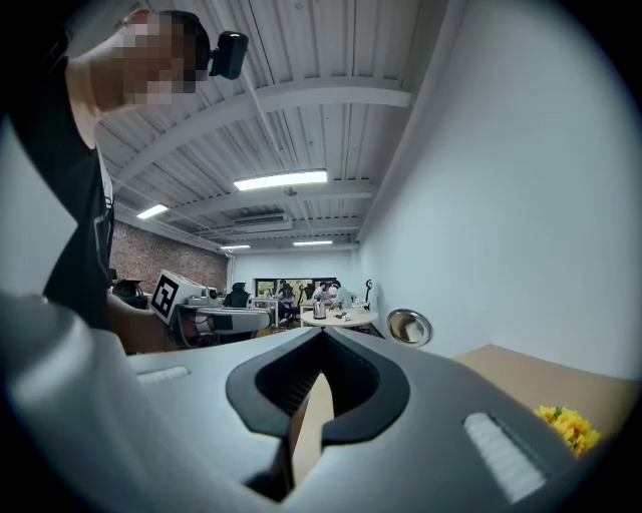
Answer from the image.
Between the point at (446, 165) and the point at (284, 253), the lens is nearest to the point at (446, 165).
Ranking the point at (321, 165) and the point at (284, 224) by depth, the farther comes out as the point at (284, 224).
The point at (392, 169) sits 5.5 ft from the camera.
